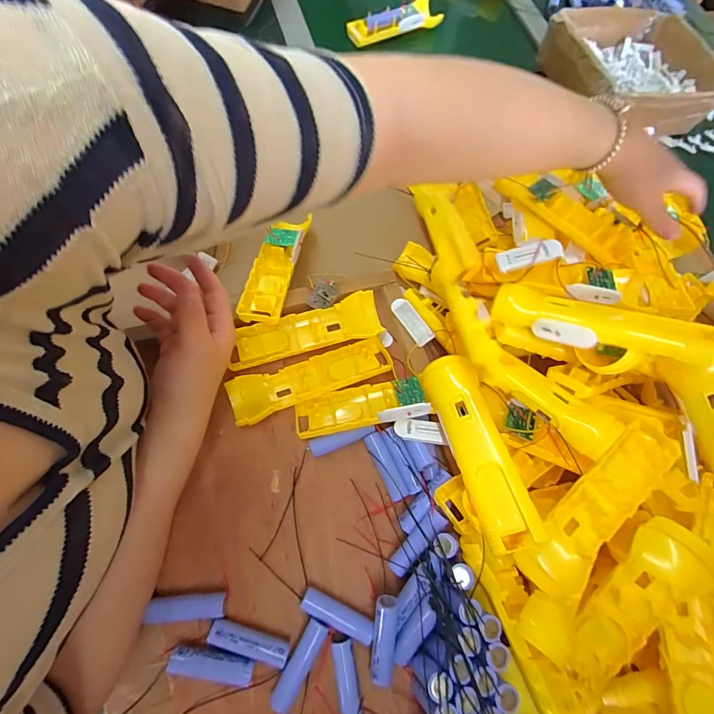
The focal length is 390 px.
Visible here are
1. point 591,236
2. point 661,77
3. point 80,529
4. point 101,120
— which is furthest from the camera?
point 661,77

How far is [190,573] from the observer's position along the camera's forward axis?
1.108 ft

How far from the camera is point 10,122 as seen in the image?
124mm

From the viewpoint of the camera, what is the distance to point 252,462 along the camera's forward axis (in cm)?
37.4

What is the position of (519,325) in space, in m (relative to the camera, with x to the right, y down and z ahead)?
(0.146, -0.029, 0.348)

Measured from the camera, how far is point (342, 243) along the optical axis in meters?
0.576

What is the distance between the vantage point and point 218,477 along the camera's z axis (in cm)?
36.6

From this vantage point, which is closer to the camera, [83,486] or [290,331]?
[83,486]

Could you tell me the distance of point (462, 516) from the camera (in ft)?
1.097

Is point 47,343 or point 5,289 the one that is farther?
point 47,343

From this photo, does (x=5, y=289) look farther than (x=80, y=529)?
No

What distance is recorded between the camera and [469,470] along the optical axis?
0.304 meters

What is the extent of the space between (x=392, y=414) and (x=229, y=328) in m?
0.170

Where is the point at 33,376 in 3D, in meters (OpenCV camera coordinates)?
(-0.159, 0.010, 0.191)

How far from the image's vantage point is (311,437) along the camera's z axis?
369 millimetres

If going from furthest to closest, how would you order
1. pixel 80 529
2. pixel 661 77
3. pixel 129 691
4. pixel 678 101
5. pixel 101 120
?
1. pixel 661 77
2. pixel 678 101
3. pixel 129 691
4. pixel 80 529
5. pixel 101 120

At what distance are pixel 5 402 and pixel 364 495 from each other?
281 mm

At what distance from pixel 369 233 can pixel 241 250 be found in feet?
0.648

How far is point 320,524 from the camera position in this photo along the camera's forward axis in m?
0.358

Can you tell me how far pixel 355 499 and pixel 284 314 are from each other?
0.201 meters

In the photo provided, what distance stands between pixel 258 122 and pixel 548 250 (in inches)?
10.93

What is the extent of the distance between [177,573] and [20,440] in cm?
20.7

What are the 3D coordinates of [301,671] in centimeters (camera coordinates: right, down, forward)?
(-4.4, 24.9, 30.6)
